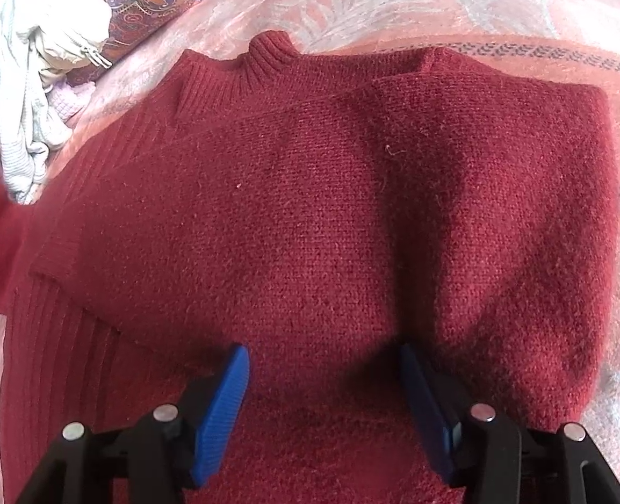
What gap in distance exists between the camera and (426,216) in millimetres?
116

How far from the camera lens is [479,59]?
15.6 cm

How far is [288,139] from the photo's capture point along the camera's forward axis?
0.550ft

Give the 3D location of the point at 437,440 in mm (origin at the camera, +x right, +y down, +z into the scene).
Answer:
(32, 48, 69)

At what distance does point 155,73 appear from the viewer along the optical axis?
1.044 ft

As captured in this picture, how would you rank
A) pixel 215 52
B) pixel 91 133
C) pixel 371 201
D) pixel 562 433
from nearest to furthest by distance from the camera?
1. pixel 562 433
2. pixel 371 201
3. pixel 215 52
4. pixel 91 133

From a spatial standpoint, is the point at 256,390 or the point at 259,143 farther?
the point at 259,143

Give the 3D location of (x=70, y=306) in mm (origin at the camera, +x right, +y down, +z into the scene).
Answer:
(-188, 39, 206)

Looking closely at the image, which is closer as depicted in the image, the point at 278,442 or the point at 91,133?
the point at 278,442

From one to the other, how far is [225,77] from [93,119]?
27.2cm

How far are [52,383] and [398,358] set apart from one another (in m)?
0.261

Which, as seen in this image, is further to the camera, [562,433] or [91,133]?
[91,133]

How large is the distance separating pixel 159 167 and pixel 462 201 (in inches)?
7.68

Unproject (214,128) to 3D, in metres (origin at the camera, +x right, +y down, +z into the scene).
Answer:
(-0.063, -0.081, 0.200)

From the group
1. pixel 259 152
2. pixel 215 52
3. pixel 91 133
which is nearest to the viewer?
pixel 259 152

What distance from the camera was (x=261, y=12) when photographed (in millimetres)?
287

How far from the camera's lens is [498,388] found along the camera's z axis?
0.285ft

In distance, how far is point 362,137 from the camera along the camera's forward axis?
145 mm

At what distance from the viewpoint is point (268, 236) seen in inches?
5.97

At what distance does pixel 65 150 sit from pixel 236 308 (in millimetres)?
439

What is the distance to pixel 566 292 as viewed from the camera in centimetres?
8.5

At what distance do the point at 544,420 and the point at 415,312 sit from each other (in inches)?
2.42

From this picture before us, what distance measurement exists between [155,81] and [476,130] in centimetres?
34.2
